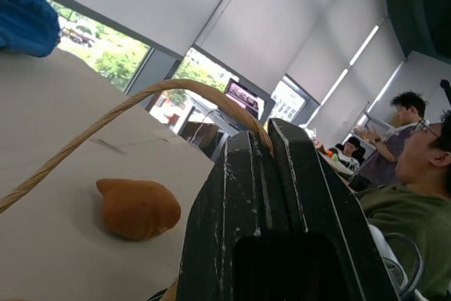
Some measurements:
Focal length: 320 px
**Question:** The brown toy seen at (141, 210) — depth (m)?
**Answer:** 0.324 meters

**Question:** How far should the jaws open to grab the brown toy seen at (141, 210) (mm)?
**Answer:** 81 millimeters

